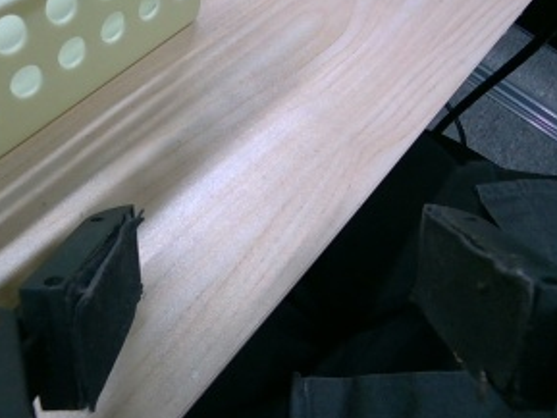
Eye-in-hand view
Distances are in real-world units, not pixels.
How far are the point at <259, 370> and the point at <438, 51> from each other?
171 millimetres
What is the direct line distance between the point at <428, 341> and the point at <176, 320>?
163 millimetres
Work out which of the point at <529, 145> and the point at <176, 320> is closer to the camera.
the point at <176, 320>
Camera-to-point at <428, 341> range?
226 millimetres
